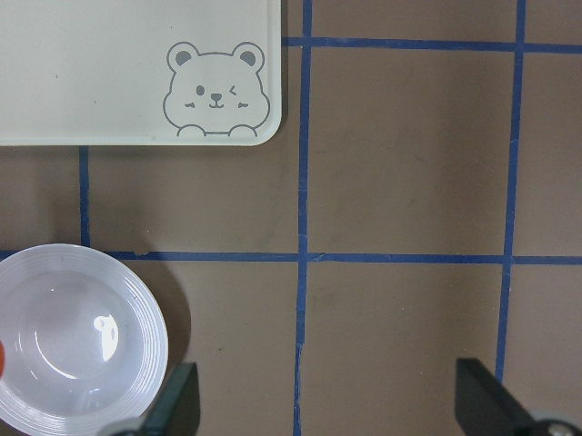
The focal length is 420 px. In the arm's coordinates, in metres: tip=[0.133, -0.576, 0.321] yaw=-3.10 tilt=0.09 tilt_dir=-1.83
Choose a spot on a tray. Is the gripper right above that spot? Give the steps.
Tray: pixel (109, 82)
Where the gripper would land: (297, 260)
Error right in the picture ≈ -0.200 m
Error up in the picture ≈ 0.202 m
Picture right, in the arm's axes = (cos(yaw), sin(yaw)) = (cos(-3.10), sin(-3.10)) = (-0.999, -0.042)
Picture up, in the arm's axes = (-sin(yaw), cos(yaw)) = (0.042, -0.999)
Move = error right * picture right + error up * picture up = -0.200 * (-0.999, -0.042) + 0.202 * (0.042, -0.999) = (0.208, -0.193) m
Goal = tip + move = (0.133, -0.576) + (0.208, -0.193) = (0.341, -0.769) m
Length of the move = sqrt(0.208^2 + (-0.193)^2) = 0.284 m
Lined up (within 0.02 m)? 0.284 >= 0.02, so no
